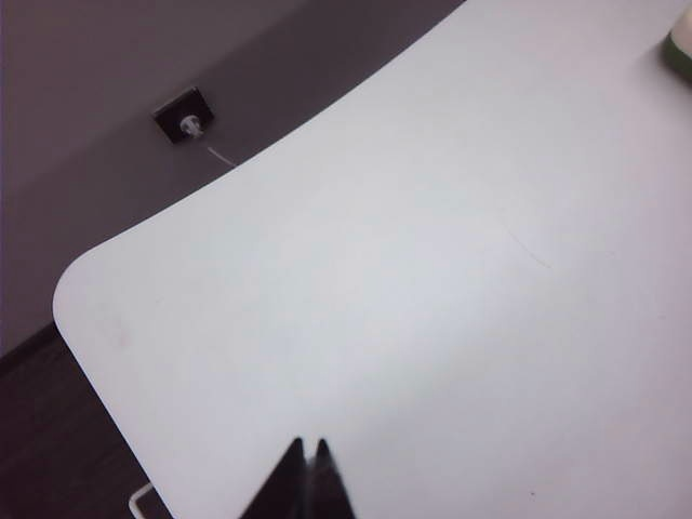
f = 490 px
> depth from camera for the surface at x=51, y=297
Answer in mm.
1046 mm
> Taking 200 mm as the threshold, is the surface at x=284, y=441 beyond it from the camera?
Yes
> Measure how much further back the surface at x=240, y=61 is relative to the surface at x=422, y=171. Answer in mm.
409 mm
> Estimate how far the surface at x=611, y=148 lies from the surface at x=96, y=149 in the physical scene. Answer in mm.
753 mm
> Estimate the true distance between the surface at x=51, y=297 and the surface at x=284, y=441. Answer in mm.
895 mm
